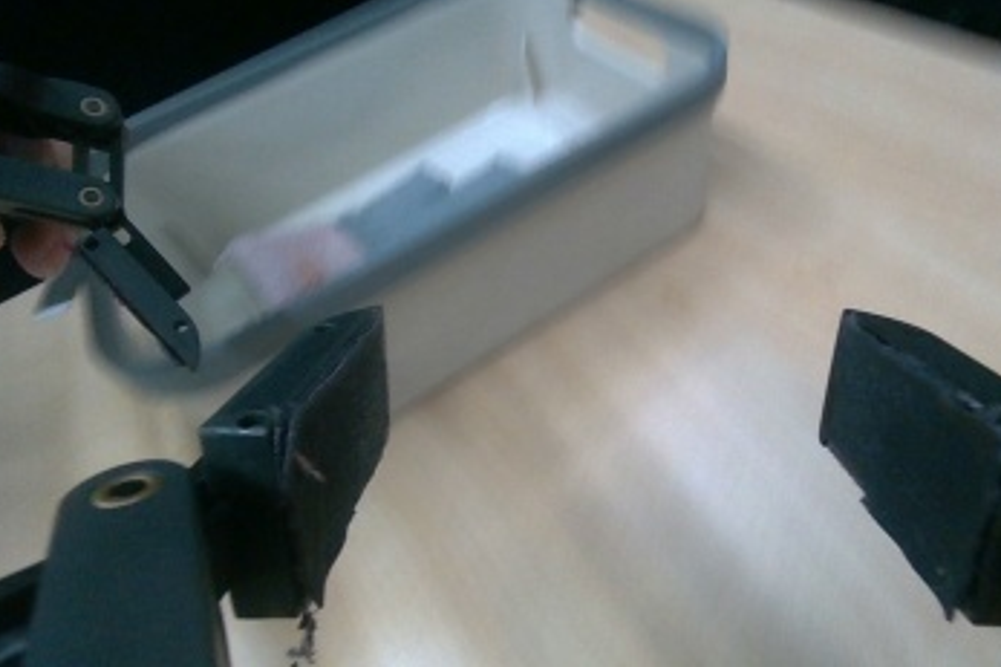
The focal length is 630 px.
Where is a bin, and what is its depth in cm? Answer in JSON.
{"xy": [540, 192], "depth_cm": 22.7}
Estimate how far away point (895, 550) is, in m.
0.20
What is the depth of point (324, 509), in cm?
7.3
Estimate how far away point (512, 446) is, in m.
0.26
